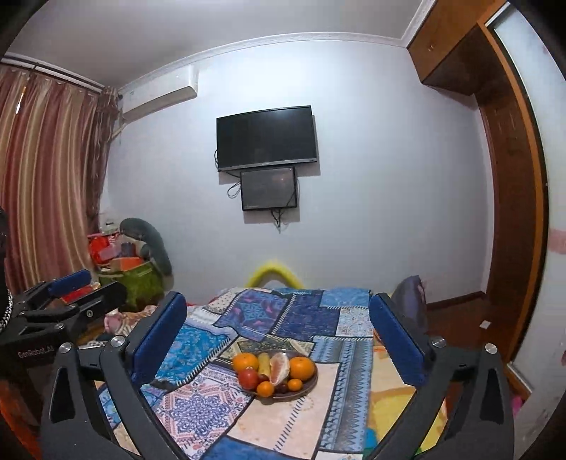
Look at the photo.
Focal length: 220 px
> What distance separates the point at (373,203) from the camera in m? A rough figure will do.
~1.5 metres
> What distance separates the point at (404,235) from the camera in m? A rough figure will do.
~1.5 metres
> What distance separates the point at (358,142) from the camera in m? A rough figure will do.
~1.4 metres
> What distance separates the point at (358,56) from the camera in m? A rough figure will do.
~1.3 metres
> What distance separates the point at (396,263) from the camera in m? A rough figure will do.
~1.5 metres
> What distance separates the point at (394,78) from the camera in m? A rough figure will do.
~1.3 metres
